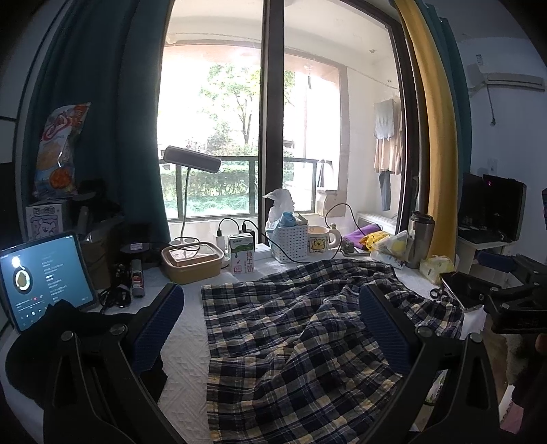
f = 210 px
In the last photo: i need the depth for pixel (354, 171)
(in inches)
90.9 inches

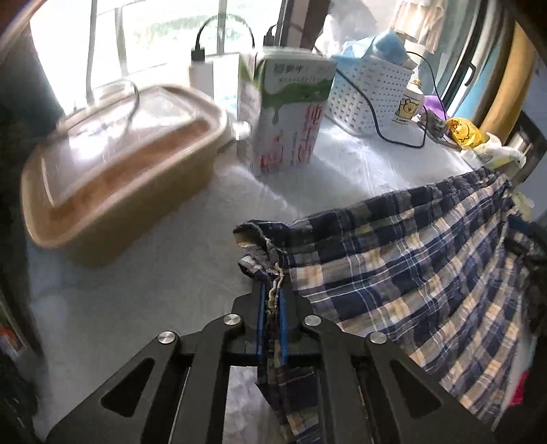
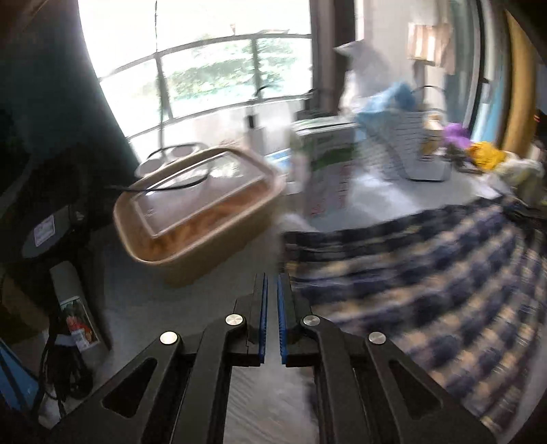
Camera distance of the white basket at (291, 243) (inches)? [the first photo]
24.8 inches

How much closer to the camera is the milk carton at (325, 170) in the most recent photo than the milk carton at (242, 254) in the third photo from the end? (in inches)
14.0 inches

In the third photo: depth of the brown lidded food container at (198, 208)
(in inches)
7.0 inches

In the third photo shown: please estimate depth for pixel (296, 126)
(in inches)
7.5 inches

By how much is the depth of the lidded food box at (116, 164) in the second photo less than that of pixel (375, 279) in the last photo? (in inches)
2.5 inches

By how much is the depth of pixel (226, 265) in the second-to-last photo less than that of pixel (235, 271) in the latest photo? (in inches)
2.6 inches

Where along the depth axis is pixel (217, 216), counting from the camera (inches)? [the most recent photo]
7.0 inches

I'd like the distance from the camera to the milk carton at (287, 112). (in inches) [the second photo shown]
5.8 inches

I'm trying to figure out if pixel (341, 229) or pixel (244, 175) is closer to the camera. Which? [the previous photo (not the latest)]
Pixel (341, 229)

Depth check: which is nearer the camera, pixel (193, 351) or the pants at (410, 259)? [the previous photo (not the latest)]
Pixel (193, 351)

